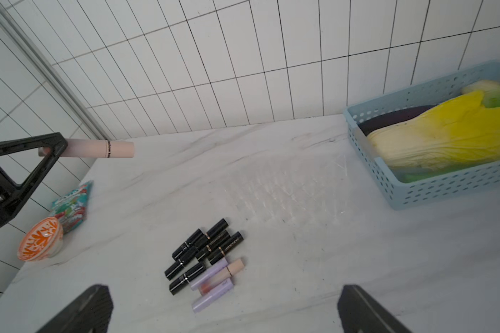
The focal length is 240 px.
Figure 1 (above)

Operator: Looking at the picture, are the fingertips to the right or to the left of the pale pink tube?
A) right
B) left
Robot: A
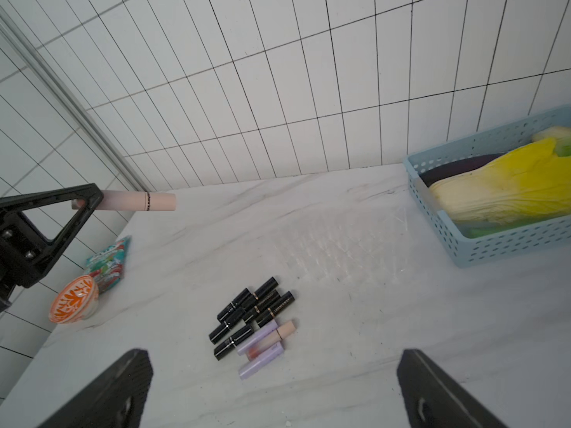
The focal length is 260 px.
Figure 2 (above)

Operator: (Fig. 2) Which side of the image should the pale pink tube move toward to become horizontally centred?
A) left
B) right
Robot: B
